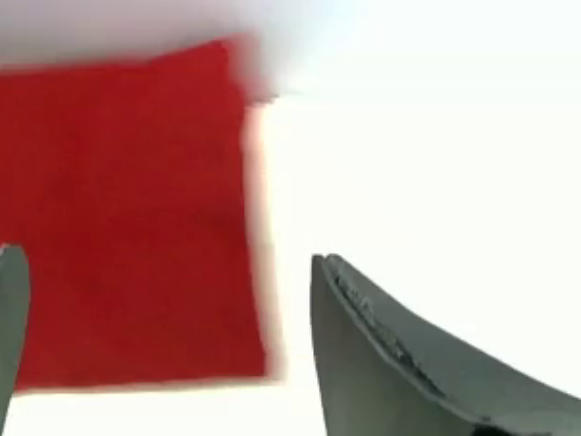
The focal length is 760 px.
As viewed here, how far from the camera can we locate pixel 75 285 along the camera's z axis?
1.456ft

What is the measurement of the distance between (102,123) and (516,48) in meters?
0.255

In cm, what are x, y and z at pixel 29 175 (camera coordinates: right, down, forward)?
(-16.3, -2.6, 45.4)

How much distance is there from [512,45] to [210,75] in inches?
7.14

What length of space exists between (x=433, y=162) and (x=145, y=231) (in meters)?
0.205

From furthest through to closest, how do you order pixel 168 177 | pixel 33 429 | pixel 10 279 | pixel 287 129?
pixel 287 129, pixel 168 177, pixel 33 429, pixel 10 279

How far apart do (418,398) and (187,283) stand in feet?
1.242

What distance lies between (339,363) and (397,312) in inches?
0.56

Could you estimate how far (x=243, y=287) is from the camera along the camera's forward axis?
45.5cm

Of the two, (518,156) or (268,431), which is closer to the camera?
(268,431)

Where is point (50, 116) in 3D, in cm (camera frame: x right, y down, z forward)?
(-15.3, -6.5, 46.6)

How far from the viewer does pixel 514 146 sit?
0.546 m

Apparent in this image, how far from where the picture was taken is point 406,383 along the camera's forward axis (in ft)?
0.279

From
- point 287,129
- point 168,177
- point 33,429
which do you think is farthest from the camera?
point 287,129

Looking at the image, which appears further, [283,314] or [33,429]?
[283,314]

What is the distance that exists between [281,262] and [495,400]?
0.404 meters

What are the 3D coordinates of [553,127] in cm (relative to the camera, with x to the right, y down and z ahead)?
(18.4, -6.5, 55.6)

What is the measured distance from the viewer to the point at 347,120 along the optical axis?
0.532 m

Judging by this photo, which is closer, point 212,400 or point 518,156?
point 212,400

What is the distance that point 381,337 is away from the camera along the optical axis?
0.329 ft

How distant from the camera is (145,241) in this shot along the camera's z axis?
1.497ft

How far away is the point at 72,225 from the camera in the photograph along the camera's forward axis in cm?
45.3

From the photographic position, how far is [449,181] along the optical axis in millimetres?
526
